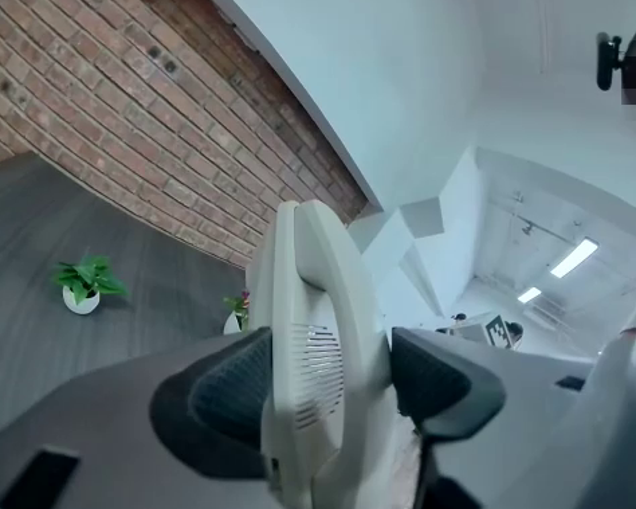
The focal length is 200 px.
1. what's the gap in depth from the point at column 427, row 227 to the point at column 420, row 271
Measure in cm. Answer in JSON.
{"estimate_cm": 83.5}
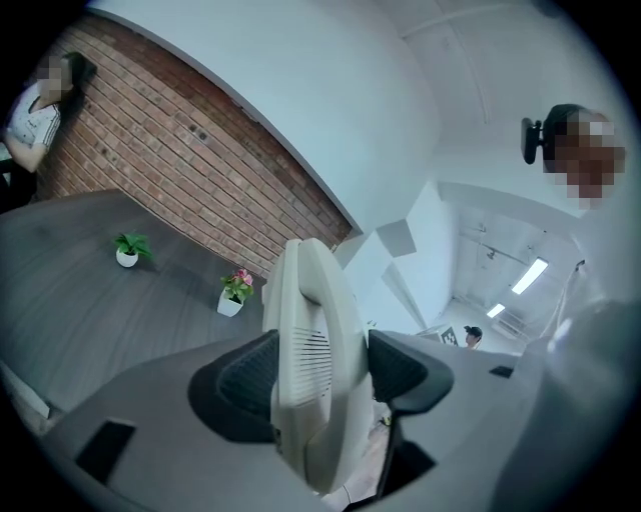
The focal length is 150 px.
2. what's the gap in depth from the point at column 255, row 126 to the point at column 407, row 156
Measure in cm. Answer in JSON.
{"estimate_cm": 37.8}
